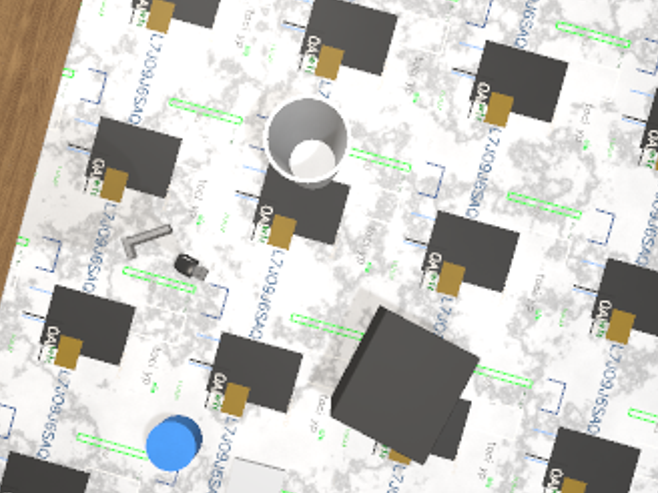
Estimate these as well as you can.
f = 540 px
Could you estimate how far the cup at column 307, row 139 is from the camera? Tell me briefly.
20.0 inches, roughly.
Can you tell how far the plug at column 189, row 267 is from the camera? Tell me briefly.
The camera is 19.6 inches from the plug at column 189, row 267.
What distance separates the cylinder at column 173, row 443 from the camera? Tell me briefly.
Estimated at 18.6 inches.
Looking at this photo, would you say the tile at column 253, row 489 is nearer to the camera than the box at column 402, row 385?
No
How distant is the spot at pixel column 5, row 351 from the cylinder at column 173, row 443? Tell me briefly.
Straight line: 7.3 inches.
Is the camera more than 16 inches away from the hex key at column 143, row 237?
Yes
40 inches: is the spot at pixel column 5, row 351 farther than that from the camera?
No
